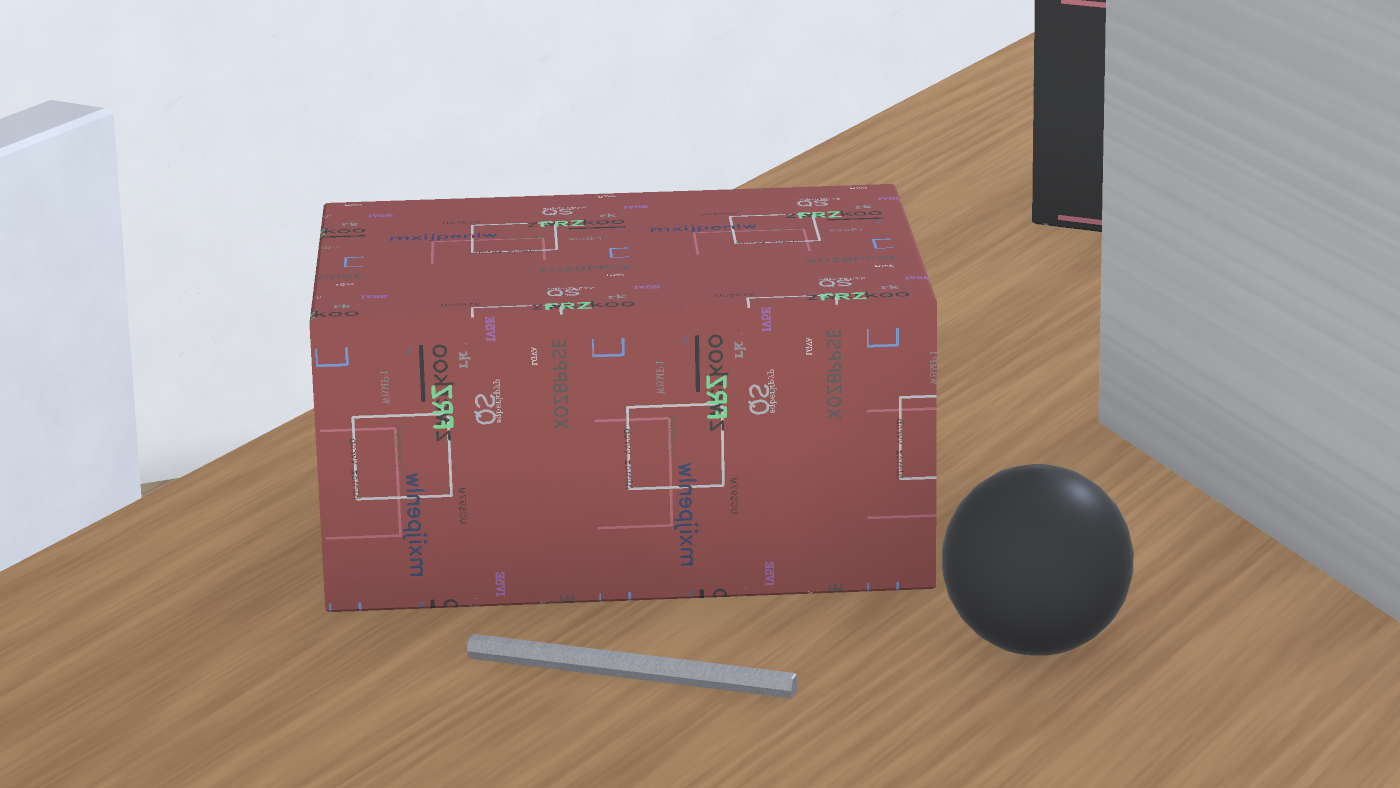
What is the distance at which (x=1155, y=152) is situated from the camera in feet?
2.90

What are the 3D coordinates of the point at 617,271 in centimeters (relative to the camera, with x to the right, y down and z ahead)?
(-1.8, -2.7, 83.3)

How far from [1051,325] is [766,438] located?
0.20 m

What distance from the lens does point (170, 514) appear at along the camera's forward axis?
88.6 cm

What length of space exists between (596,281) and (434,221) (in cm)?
5.9

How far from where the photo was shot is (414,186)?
3366 millimetres

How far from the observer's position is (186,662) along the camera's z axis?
80.7 centimetres

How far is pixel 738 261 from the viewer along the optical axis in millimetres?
838

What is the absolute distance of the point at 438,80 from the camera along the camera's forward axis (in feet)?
10.97

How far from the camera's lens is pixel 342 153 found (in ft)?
10.93

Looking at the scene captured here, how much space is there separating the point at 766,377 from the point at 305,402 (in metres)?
2.60

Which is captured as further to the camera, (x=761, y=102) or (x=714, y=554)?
(x=761, y=102)

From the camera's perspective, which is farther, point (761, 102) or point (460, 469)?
point (761, 102)

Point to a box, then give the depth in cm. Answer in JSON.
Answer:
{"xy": [623, 398], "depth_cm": 81.7}

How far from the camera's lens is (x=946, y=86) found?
122.0cm

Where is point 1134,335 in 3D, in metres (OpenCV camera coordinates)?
(0.103, -0.014, 0.908)

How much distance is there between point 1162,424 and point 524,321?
0.570 ft

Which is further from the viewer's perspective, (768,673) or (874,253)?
(874,253)
